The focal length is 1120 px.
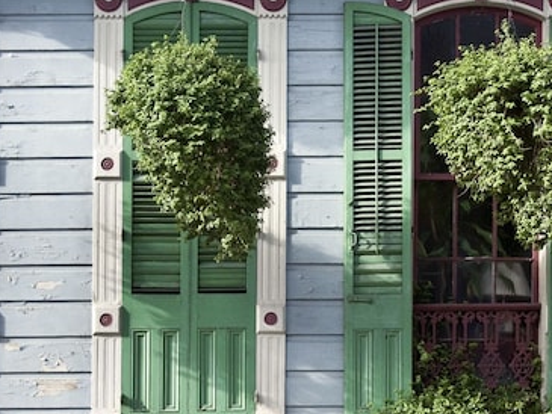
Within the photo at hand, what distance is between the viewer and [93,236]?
7.78 meters

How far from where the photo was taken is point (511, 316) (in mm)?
7792

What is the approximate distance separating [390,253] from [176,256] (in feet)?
4.87

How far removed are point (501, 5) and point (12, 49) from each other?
11.2 ft

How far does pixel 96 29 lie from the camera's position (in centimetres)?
783

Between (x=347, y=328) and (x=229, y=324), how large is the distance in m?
0.81

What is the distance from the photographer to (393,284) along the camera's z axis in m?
7.70

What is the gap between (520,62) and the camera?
6.83 meters

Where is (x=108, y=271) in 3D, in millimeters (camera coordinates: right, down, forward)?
(-1151, 442, 7757)

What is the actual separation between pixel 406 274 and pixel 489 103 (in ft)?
4.84

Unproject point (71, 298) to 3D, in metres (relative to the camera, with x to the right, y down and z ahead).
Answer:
(-1.41, 0.63, 7.80)

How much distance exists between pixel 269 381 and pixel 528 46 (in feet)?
9.34

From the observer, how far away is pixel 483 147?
683 cm

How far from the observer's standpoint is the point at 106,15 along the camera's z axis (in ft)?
25.7

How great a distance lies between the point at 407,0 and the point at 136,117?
7.22ft

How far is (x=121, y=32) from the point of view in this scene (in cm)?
782

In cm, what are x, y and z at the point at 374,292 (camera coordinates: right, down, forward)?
(68, 59, 769)

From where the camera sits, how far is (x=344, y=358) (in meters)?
7.71
